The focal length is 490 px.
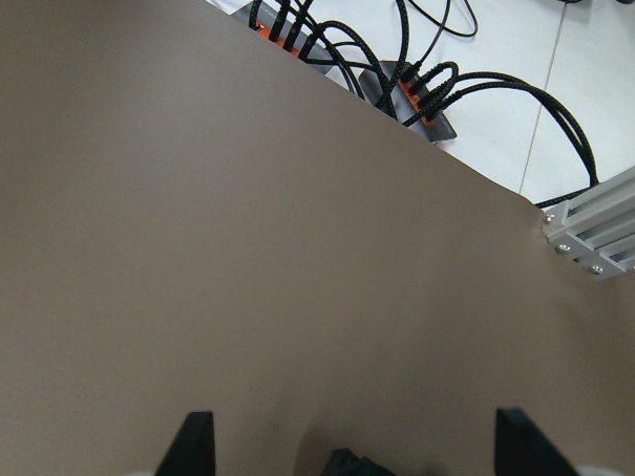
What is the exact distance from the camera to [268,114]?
1.101 feet

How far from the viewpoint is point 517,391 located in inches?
12.75

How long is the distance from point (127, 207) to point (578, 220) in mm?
308

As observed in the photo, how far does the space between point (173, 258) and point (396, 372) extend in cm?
14.9

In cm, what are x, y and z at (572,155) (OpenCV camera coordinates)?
(29.6, -9.6, 56.8)

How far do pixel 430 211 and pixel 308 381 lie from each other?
156 millimetres

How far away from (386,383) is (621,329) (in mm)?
216

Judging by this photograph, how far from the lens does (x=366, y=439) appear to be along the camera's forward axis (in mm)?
273

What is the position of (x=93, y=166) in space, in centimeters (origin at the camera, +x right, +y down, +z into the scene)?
(-12.8, -4.1, 28.0)

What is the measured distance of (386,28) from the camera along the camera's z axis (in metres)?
0.52

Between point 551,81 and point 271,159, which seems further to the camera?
point 551,81

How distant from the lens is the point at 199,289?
0.899 feet

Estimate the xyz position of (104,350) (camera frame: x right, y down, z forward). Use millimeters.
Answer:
(-106, 56, 243)

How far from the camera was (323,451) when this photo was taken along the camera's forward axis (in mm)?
261

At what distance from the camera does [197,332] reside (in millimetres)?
264

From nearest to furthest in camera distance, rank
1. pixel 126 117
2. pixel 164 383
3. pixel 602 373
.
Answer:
pixel 164 383
pixel 126 117
pixel 602 373

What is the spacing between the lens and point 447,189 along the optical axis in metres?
0.37

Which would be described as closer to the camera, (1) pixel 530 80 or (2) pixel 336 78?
(2) pixel 336 78

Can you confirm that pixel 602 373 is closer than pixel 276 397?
No

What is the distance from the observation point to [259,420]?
256 millimetres

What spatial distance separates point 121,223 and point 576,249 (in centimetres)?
32.3

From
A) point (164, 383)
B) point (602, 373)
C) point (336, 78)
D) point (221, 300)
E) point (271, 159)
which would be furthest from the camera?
point (336, 78)

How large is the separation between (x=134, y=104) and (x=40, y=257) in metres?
0.11
